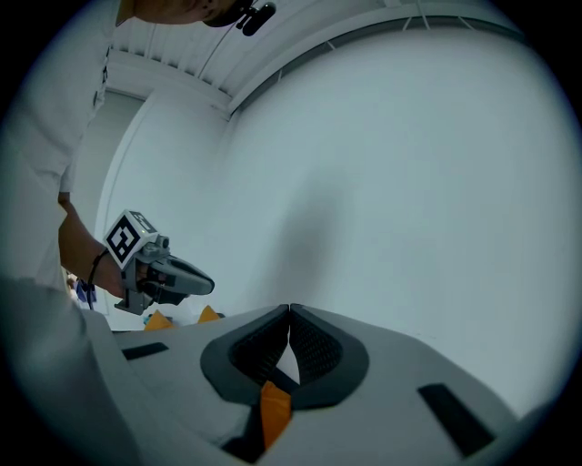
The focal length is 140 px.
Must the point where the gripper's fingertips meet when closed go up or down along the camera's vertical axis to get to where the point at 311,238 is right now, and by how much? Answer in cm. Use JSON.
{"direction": "up", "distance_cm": 4.1}

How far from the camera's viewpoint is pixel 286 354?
46.5cm

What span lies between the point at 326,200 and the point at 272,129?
73.9 cm

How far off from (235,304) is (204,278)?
26.82 inches

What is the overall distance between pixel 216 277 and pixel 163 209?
90.9 cm

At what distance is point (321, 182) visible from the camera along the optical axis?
1.623 feet

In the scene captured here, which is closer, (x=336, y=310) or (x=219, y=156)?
(x=336, y=310)

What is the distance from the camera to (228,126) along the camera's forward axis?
139.8 centimetres

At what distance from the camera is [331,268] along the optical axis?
422 millimetres

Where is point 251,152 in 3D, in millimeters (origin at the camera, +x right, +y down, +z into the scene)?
(-294, -632, 929)

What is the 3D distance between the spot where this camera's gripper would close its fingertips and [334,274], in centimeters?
34.5

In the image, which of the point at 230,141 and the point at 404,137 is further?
the point at 230,141

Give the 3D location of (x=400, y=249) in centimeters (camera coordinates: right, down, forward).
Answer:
(28.9, 3.7, 30.2)

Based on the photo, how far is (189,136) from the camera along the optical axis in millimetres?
1150

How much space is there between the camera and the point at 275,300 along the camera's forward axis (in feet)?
1.801

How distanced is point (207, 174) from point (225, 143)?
447 mm

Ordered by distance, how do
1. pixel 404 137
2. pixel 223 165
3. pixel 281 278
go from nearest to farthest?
pixel 404 137, pixel 281 278, pixel 223 165

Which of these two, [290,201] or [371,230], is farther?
[290,201]

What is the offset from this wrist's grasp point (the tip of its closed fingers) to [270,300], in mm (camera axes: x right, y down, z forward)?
(-79, 235, 463)

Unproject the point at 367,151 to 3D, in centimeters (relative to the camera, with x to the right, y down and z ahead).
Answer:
(26.5, -28.7, 38.8)

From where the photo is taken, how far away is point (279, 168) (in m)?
0.673

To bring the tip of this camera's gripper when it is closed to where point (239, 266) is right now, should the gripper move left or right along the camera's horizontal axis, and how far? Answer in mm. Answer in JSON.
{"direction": "left", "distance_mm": 289}

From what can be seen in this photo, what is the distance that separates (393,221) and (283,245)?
40.5 centimetres

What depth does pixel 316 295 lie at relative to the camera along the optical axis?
1.443ft

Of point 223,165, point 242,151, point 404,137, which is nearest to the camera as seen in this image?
point 404,137

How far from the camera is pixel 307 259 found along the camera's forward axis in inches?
19.04

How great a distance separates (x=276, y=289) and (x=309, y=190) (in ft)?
1.409
